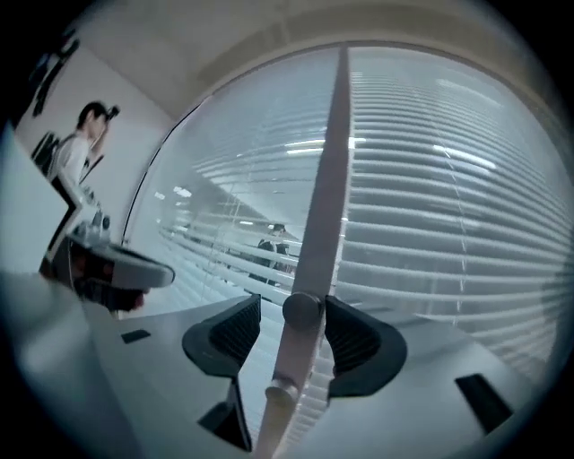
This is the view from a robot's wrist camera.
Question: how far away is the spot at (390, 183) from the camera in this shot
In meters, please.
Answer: 0.114 m

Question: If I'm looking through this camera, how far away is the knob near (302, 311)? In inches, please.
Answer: 4.2 in

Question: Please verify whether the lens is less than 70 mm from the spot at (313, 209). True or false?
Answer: false

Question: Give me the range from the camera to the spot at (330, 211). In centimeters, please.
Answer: 12.1 cm

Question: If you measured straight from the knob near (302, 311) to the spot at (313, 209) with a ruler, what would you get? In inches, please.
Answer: 3.7 in

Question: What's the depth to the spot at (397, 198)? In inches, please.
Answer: 4.3 in

